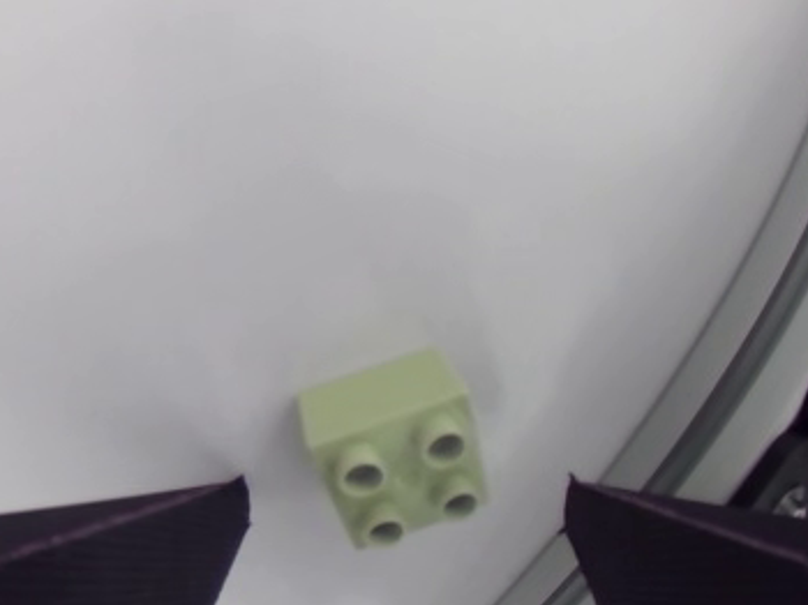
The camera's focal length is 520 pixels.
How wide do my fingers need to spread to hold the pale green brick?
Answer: 30mm
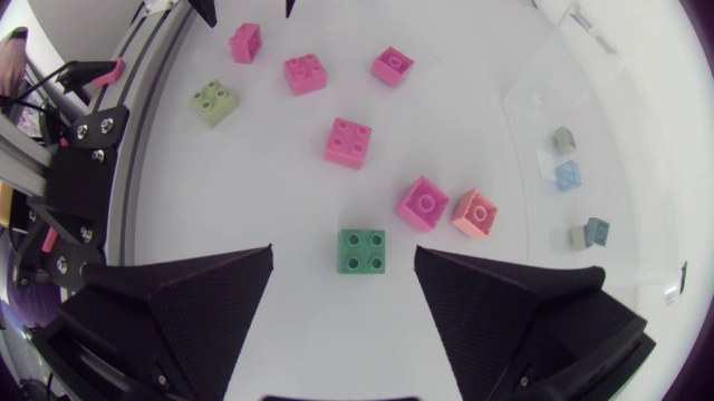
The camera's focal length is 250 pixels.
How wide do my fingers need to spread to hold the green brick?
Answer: 32mm
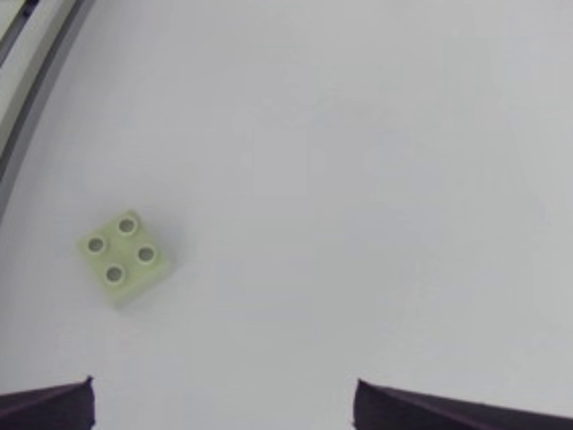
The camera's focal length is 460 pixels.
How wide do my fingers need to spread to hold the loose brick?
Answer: 30mm
